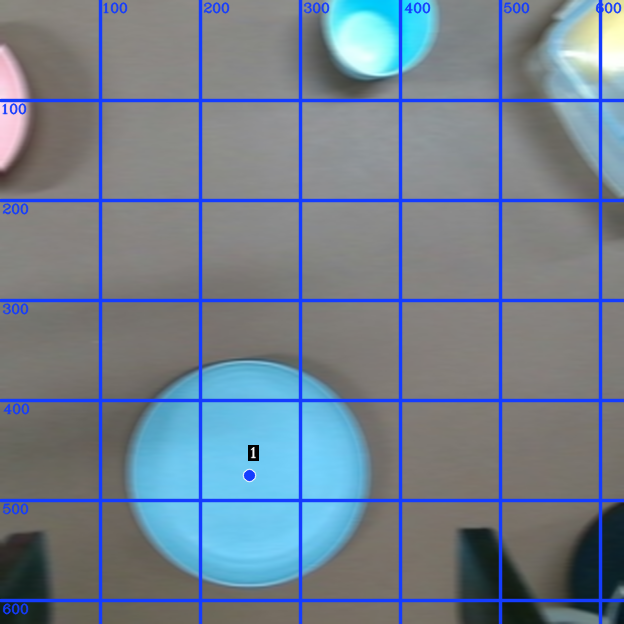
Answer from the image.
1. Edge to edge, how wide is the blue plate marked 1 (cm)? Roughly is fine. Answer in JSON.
{"answer_cm": 20}
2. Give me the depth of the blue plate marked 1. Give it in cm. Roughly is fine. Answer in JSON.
{"answer_cm": 60}
